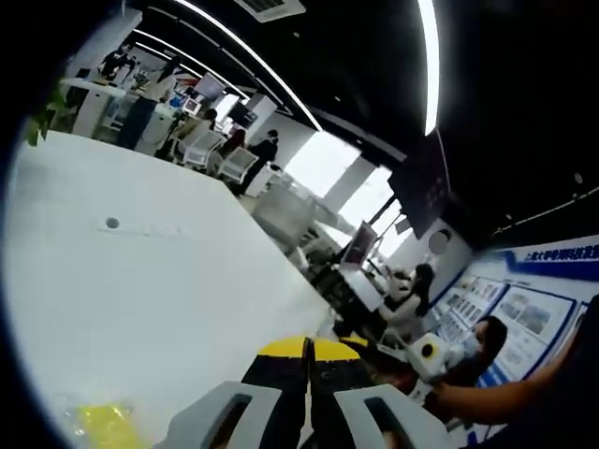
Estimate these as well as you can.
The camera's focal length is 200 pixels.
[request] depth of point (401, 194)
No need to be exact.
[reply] 72 cm
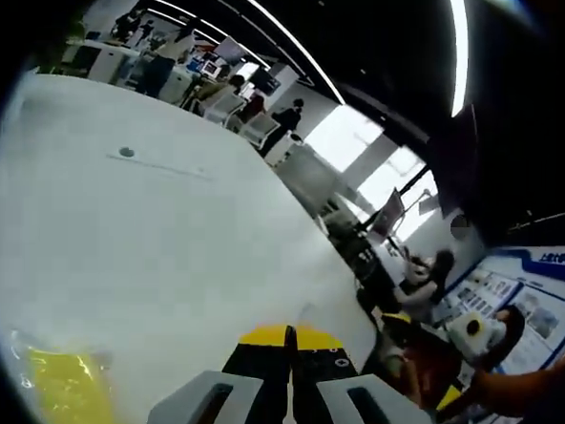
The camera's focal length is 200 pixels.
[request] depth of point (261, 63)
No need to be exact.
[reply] 532 cm
